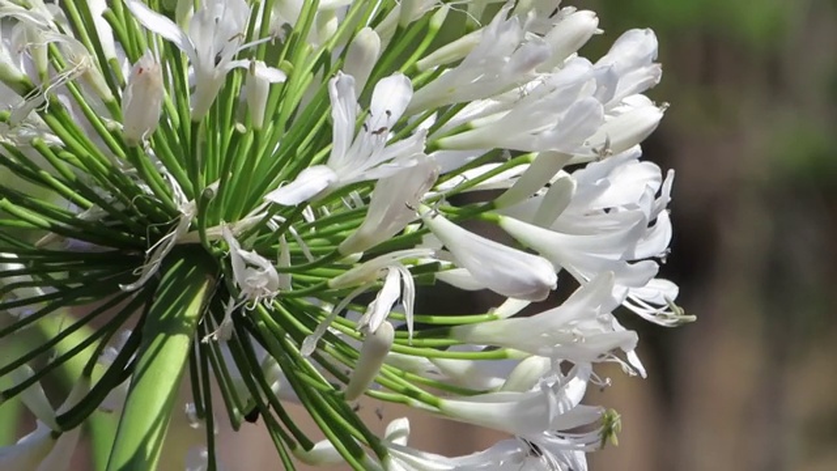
camera to the surface at (514, 110) distance pls
[a] 18.3 inches [b] 11.0 inches [c] 30.5 inches
Answer: [a]
how far is the flower bud at pixel (141, 100) from the white flower tube at pixel (561, 327) in real life
[a] 8.4 inches [b] 4.6 inches
Answer: [b]
distance camera the white flower tube at pixel (561, 327)
[a] 18.1 inches [b] 37.8 inches
Answer: [a]
In this picture, how far from the camera is the flower bud at pixel (141, 100)?
[a] 16.7 inches [b] 28.0 inches
Answer: [a]
I want to know how far the surface at (360, 131) is from the camera.
[a] 17.0 inches [b] 4.1 inches [c] 2.0 inches [d] 8.3 inches
Answer: [a]
Quick check: how far is the surface at (600, 211) from the surface at (514, 110)?
[a] 0.7 inches [b] 2.9 inches [c] 5.9 inches [d] 1.4 inches
Answer: [d]
What is the depth value of the surface at (526, 202)?
[a] 18.5 inches [b] 8.8 inches [c] 12.7 inches [d] 6.0 inches
Answer: [a]
